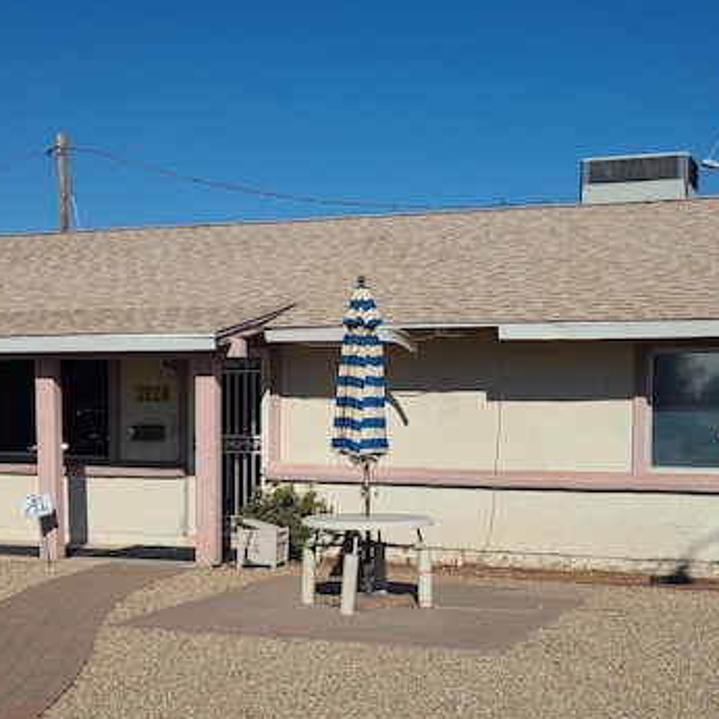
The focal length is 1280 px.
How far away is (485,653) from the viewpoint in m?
9.13

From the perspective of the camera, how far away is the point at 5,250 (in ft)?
68.8

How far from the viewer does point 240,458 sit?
1605 cm

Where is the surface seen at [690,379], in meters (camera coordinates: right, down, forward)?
(3.57, 0.21, 13.75)

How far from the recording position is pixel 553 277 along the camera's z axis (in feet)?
49.7

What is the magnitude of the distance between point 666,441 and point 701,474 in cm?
53

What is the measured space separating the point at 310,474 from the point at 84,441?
338cm

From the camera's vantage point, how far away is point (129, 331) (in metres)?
14.0

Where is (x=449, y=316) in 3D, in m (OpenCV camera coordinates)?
(1.00, -0.47, 14.22)

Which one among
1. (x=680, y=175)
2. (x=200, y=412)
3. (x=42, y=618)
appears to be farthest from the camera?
(x=680, y=175)

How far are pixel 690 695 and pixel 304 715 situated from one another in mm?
2506

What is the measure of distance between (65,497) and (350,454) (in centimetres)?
485

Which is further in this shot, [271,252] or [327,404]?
[271,252]

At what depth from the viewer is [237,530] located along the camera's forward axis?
556 inches

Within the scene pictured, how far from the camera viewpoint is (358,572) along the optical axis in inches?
454

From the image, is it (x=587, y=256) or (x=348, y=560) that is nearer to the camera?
(x=348, y=560)

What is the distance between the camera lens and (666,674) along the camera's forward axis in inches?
340

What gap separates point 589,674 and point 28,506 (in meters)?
7.22

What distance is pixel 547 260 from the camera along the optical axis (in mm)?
15928

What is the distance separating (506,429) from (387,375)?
1.56 meters

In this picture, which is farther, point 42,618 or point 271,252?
point 271,252

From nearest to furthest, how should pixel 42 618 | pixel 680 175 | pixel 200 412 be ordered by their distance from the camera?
pixel 42 618, pixel 200 412, pixel 680 175

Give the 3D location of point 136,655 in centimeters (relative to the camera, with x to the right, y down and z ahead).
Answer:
(-163, 215, 922)
